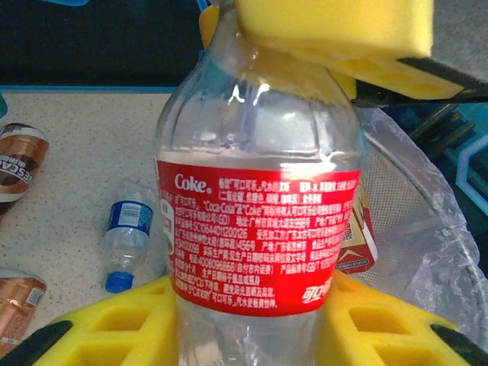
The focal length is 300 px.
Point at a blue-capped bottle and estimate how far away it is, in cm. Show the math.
Location: (131, 213)
Endpoints: (106, 232), (149, 239)
Size in pixels = √((149 − 106)² + (239 − 232)²) = 44 px
Actual size ≈ 5.4 cm
Depth = focal length × actual size / size in pixels = 300 × 5.4 / 44 = 36.8 cm
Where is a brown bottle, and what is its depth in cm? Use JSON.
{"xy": [24, 145], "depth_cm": 37.1}
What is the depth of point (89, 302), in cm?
35.4
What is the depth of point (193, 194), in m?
0.061
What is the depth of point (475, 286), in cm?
25.8
